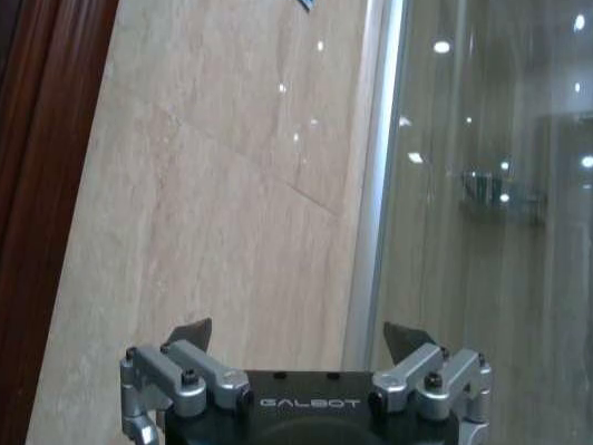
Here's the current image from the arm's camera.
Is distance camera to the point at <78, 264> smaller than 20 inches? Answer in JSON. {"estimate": true}
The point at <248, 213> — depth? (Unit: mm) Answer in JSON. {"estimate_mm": 455}
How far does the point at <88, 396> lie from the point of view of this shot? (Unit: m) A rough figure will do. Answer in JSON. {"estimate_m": 0.31}
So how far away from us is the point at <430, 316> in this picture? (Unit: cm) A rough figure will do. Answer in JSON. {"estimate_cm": 62}
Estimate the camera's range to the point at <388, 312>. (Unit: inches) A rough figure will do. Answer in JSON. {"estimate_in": 25}
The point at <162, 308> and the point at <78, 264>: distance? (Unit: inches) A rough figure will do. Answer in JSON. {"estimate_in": 4}
